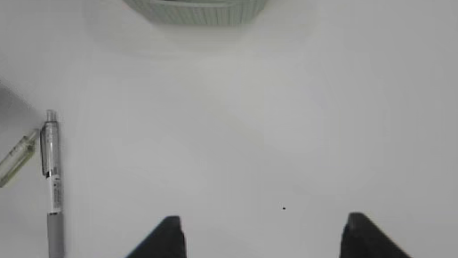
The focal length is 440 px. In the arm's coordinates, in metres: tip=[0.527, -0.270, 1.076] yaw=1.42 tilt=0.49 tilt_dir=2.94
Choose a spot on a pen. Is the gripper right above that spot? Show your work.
Pen: pixel (49, 132)
Spot straight below the gripper: (248, 180)
Gap right in the image: about -0.183 m
Gap up in the image: about 0.047 m
Image right, in the arm's axes = (cos(yaw), sin(yaw)) = (cos(1.42), sin(1.42)) = (0.150, 0.989)
Image up, in the arm's axes = (-sin(yaw), cos(yaw)) = (-0.989, 0.150)
Move = gap right * image right + gap up * image up = -0.183 * (0.150, 0.989) + 0.047 * (-0.989, 0.150) = (-0.074, -0.174) m
Target = tip + move = (0.527, -0.270) + (-0.074, -0.174) = (0.453, -0.444) m
Distance to move = sqrt((-0.074)^2 + (-0.174)^2) = 0.189 m
Lined up (within 0.02 m)? 0.189 >= 0.02, so no
